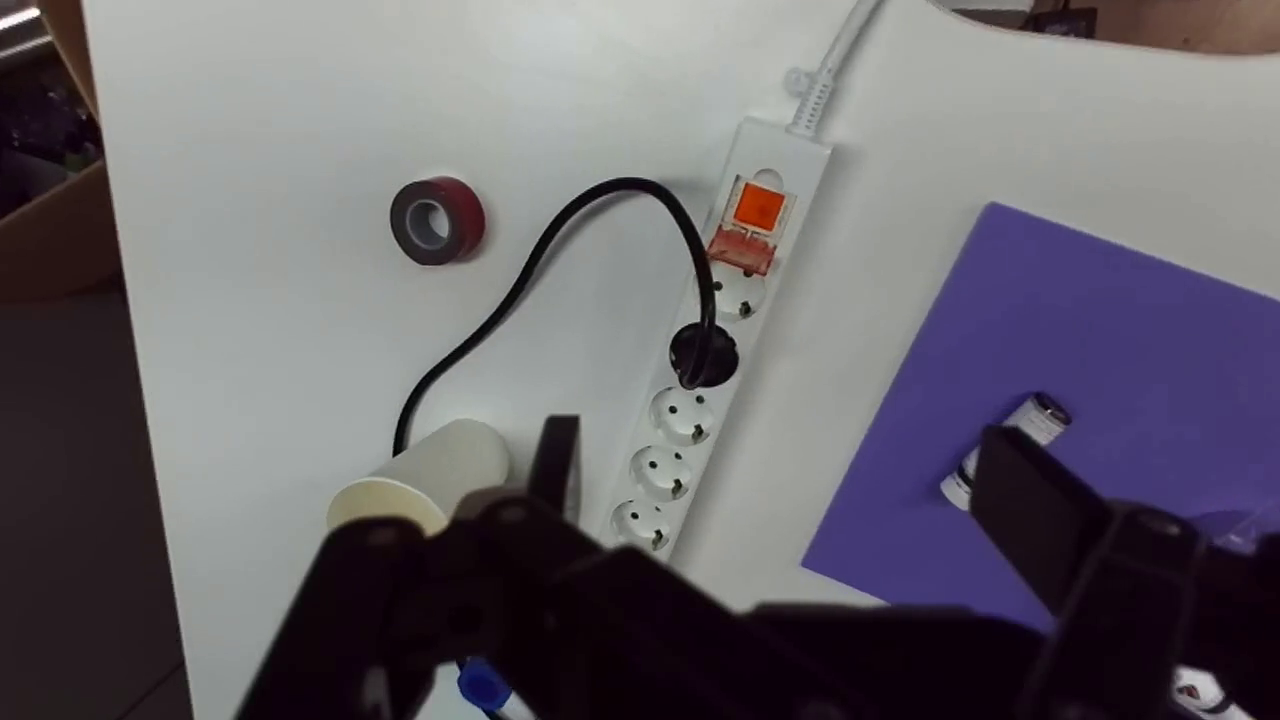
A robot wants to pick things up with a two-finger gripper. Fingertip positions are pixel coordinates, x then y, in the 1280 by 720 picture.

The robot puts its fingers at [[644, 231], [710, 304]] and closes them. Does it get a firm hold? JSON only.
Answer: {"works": false, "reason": "finger_hits_object"}

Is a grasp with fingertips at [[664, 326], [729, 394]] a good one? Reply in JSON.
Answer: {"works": true}

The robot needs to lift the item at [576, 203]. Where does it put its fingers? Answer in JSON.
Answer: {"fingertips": [[683, 282], [741, 307]]}

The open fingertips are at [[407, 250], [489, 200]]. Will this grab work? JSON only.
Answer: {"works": true}

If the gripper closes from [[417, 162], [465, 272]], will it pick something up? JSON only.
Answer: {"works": true}

